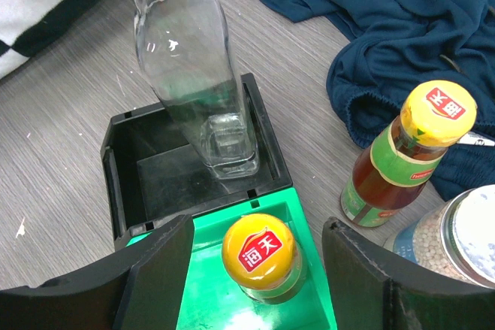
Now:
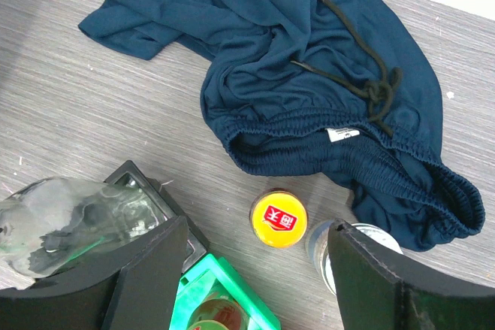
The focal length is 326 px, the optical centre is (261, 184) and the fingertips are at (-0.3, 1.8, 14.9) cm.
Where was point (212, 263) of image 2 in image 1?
[292, 197]
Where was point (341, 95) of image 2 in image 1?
[484, 105]
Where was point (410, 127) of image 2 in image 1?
out of view
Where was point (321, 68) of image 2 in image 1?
[468, 74]
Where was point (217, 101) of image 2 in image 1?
[349, 69]
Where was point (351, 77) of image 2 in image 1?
out of view
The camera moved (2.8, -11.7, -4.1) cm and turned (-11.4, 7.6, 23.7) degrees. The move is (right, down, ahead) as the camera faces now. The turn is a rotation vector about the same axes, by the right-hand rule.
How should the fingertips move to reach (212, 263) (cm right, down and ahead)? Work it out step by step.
In image 1: (292, 197)
Lens distortion: small
With the camera's turn undone = (292, 197) rotated by (11.4, -7.6, -23.7) degrees = (239, 129)
Shift in y = 129 - 263 = -134 px
Pixels from centre = 129 - 184 = -55 px
Depth = (focal length * move down - pixels from centre * move ahead) / shift = (326 * (-11.7) - (-55) * (-4.1)) / (-134) = (-3814.2 - 225.5) / (-134) = -4039.7 / (-134) = 30.1 cm
Right of the camera = (x - centre x) * depth / focal length = (212 - 261) * 30.1 / 326 = -4.5 cm
Down from the camera = (y - centre y) * depth / focal length = (263 - 184) * 30.1 / 326 = 7.3 cm
From the fingertips = (right, down, depth) - fingertips = (-4.5, 7.3, 30.1) - (-0.3, 1.8, 14.9) = (-4.2, 5.5, 15.2) cm
If I closed now, would that point be between the fingertips? no
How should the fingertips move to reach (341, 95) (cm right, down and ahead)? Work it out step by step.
In image 1: (484, 105)
Lens distortion: small
With the camera's turn undone = (484, 105) rotated by (11.4, -7.6, -23.7) degrees = (381, -37)
Shift in y = -37 - 95 = -132 px
Pixels from centre = -37 - 184 = -221 px
Depth = (focal length * move down - pixels from centre * move ahead) / shift = (326 * (-11.7) - (-221) * (-4.1)) / (-132) = (-3814.2 - 906.1) / (-132) = -4720.3 / (-132) = 35.8 cm
Right of the camera = (x - centre x) * depth / focal length = (341 - 261) * 35.8 / 326 = 8.8 cm
Down from the camera = (y - centre y) * depth / focal length = (95 - 184) * 35.8 / 326 = -9.8 cm
From the fingertips = (right, down, depth) - fingertips = (8.8, -9.8, 35.8) - (-0.3, 1.8, 14.9) = (9.1, -11.6, 20.9) cm
If I closed now, would that point be between the fingertips? no
